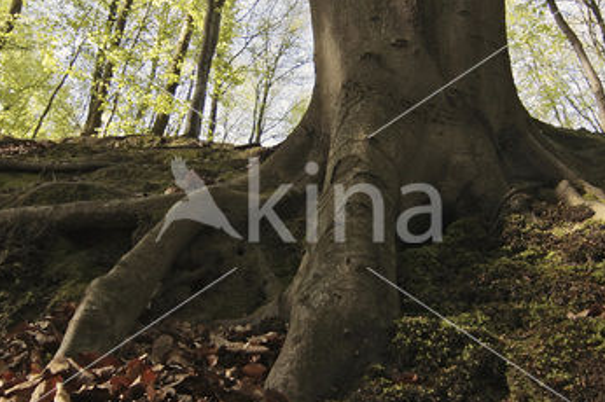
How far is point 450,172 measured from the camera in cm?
390

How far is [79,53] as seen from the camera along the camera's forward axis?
64.5 ft

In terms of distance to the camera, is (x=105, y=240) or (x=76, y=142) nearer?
(x=105, y=240)

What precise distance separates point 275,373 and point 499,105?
2875mm

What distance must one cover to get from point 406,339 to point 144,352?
1.39m

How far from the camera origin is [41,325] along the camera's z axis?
336 cm

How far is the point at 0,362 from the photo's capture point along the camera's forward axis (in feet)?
8.26

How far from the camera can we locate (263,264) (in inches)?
154

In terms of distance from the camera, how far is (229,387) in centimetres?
253

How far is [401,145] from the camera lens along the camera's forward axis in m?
3.80

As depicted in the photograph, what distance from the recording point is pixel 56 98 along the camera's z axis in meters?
25.8

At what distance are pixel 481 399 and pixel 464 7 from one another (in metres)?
3.03

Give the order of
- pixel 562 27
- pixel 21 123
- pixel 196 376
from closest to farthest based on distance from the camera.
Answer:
pixel 196 376, pixel 562 27, pixel 21 123

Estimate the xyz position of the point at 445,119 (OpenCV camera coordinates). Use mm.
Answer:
(1014, -579, 4037)

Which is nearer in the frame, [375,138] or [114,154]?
[375,138]

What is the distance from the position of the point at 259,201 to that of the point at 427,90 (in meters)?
1.47

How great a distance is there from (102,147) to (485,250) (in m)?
5.55

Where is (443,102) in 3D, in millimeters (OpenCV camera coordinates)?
(1012, -711, 4080)

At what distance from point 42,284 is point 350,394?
8.24 feet

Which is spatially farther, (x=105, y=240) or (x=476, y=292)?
(x=105, y=240)

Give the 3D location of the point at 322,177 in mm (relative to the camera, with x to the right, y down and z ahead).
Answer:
(153, -180, 4301)

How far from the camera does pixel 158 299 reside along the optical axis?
3.72m

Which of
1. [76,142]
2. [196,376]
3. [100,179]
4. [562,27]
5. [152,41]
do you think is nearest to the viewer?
[196,376]
